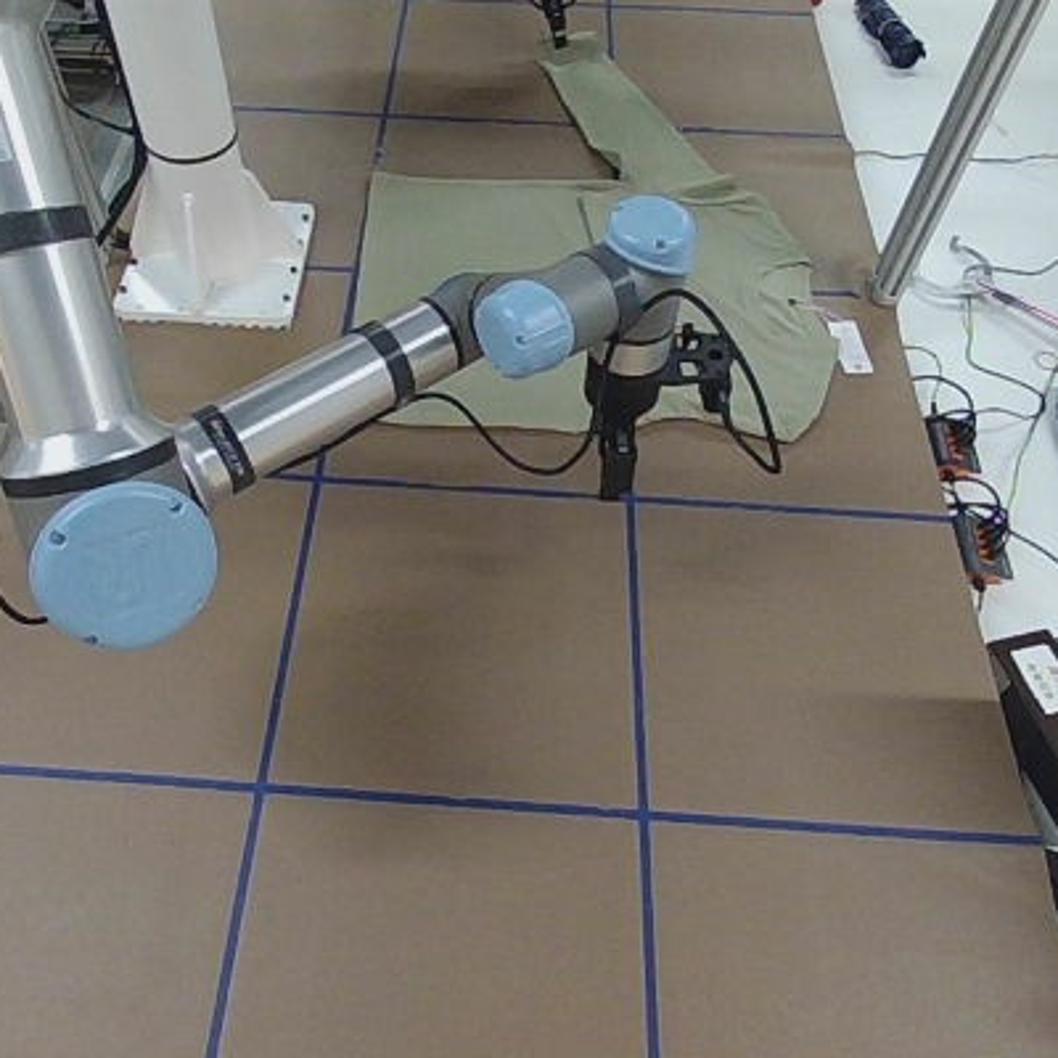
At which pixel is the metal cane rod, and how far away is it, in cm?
(974, 273), 162.5 cm
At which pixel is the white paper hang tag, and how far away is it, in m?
(853, 350), 1.387 m
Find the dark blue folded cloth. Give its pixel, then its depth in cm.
(890, 33), 200.1 cm
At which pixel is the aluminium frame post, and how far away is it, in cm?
(1024, 9), 107.5 cm
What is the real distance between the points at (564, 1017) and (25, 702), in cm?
64.9
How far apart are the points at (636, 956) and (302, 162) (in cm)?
129.6
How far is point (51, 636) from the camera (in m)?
1.119
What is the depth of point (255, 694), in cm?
108.3
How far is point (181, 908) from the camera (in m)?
0.954
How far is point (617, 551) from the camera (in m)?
1.190
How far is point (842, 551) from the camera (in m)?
1.190
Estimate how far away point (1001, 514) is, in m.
1.290
